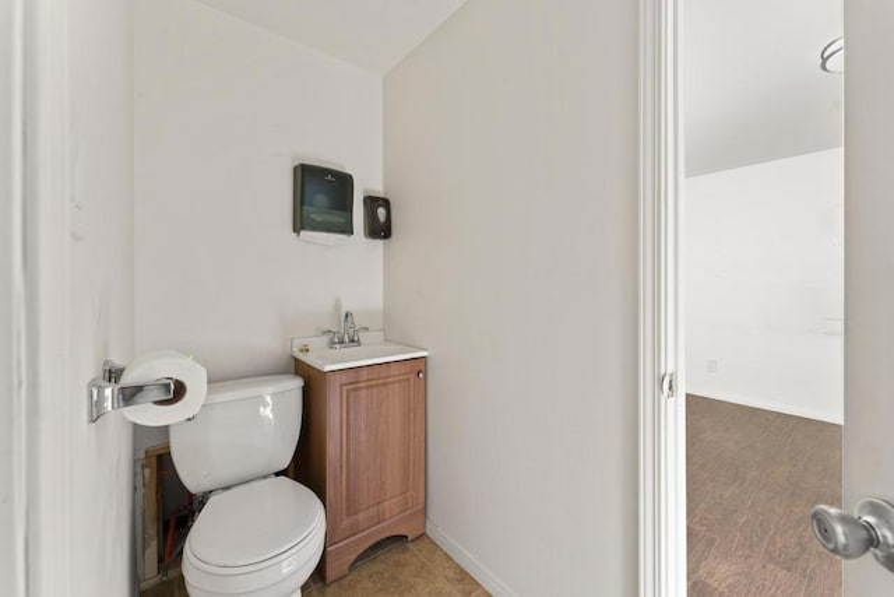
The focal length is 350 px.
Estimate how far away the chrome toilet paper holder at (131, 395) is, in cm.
47.1
